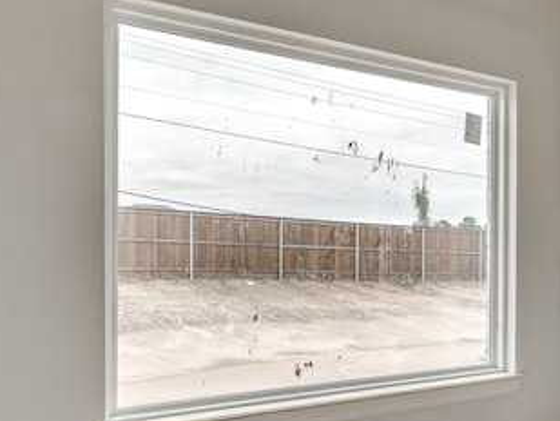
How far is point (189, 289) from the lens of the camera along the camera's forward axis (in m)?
2.22

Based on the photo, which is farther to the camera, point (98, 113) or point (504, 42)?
point (504, 42)

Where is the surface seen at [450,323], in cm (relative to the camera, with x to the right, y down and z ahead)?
(89, 59, 267)

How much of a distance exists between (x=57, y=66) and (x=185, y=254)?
0.77 metres

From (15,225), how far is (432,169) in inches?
71.9

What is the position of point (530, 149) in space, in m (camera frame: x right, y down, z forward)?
(1.35, -0.32, 2.80)

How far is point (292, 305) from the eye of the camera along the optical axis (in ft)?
7.81

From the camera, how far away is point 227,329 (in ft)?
7.42

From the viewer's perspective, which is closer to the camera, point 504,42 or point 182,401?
point 182,401

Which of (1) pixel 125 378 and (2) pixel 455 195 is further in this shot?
(2) pixel 455 195

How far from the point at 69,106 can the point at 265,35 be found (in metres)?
0.83

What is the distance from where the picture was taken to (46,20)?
6.71 ft

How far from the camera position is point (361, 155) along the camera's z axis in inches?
101

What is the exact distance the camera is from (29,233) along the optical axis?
1.96 metres

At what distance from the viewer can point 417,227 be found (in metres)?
2.66

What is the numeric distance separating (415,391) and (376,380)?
194 millimetres

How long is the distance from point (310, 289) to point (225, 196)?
1.79ft

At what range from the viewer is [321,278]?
7.99 feet

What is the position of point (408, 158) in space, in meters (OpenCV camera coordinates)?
(0.65, -0.25, 2.66)

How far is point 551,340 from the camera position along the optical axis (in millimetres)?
2750

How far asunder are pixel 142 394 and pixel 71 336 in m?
0.35
